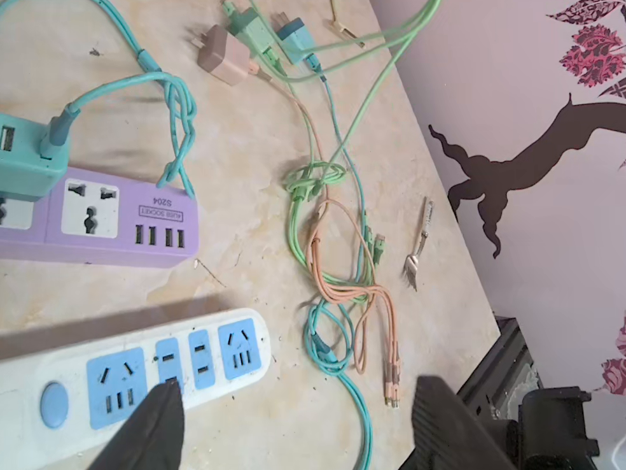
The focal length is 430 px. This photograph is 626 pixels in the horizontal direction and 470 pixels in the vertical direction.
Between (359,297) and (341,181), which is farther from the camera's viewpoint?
(341,181)

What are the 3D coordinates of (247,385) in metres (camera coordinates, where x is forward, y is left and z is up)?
(0.358, 0.053, -0.108)

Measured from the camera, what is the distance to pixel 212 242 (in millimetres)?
366

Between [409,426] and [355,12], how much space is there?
23.05 inches

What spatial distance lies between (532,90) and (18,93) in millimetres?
729

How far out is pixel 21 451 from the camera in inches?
8.61

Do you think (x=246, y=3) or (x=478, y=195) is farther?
(x=478, y=195)

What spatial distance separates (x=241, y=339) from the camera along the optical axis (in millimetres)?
329

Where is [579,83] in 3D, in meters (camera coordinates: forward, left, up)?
(0.663, -0.420, 0.226)

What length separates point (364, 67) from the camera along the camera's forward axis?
0.67 m

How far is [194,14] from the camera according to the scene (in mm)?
417

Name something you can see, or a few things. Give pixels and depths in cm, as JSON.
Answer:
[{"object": "white power strip", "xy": [108, 394], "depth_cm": 25.3}, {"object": "purple power strip", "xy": [55, 216], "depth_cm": 24.9}, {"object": "teal charger", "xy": [9, 158], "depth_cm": 19.6}]

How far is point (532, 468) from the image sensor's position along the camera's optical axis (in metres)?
0.46

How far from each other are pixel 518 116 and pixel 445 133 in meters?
0.13

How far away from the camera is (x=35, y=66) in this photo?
286mm

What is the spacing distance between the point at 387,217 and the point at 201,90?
0.30 metres

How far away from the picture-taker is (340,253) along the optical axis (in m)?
0.49

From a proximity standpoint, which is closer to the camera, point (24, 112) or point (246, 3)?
point (24, 112)
